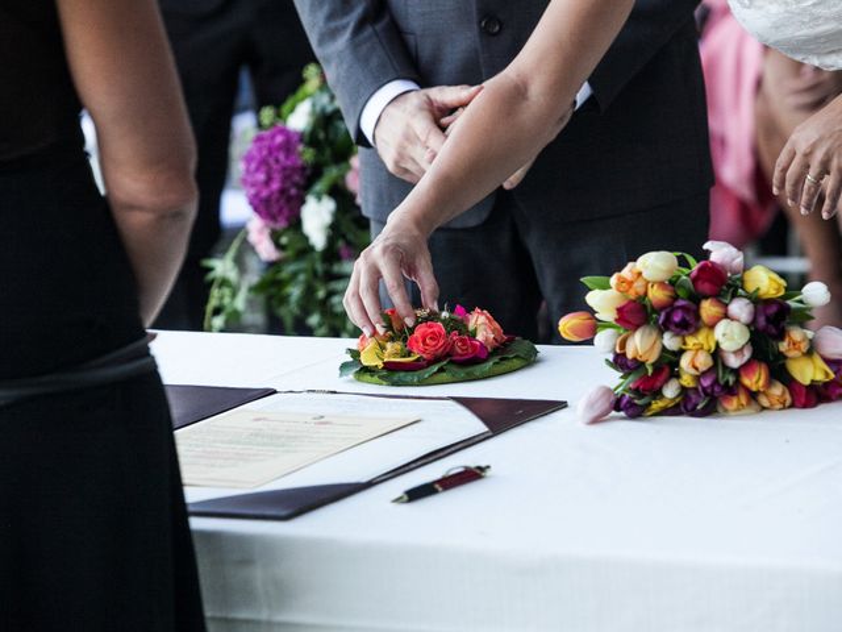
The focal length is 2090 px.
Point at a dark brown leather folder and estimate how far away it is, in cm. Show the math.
Location: (330, 494)
Edge pixels: (194, 515), (565, 402)
Size in the image = sqrt((565 - 194)**2 + (515 - 402)**2) = 388 px
Actual size ~ 44.7 cm
Depth = focal length * actual size / size in the image = 2090 * 44.7 / 388 = 240.8 cm
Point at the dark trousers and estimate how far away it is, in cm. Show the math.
Location: (549, 258)
Edge pixels: (412, 287), (707, 224)
Size in the image = sqrt((707 - 412)**2 + (287 - 224)**2) = 302 px
Actual size ~ 50.0 cm
Depth = focal length * actual size / size in the image = 2090 * 50.0 / 302 = 346.0 cm
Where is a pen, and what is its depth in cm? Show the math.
Location: (444, 482)
Edge pixels: (392, 500), (490, 466)
Size in the image = sqrt((490 - 392)**2 + (500 - 466)**2) = 104 px
Actual size ~ 12.0 cm
Depth = focal length * actual size / size in the image = 2090 * 12.0 / 104 = 241.2 cm
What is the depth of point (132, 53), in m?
2.172
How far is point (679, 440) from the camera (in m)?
2.583
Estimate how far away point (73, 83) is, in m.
2.195
